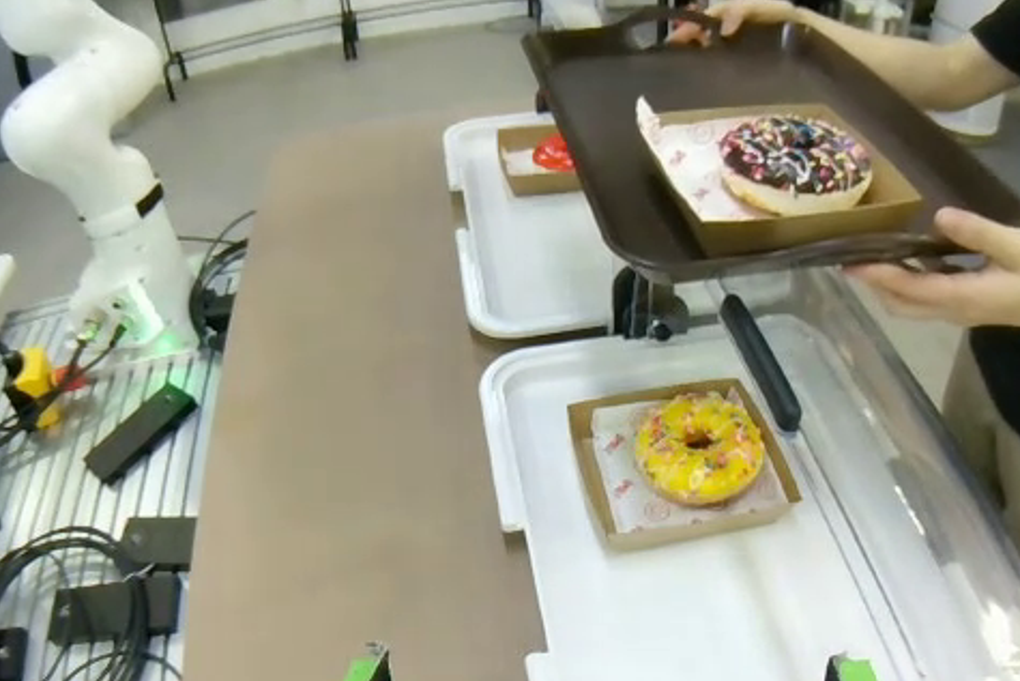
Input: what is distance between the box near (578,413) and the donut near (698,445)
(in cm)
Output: They're about 9.6 cm apart.
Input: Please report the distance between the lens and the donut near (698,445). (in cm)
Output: Approximately 57.0 cm.
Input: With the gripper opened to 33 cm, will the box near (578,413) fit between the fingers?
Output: yes
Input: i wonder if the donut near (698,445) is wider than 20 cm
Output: no
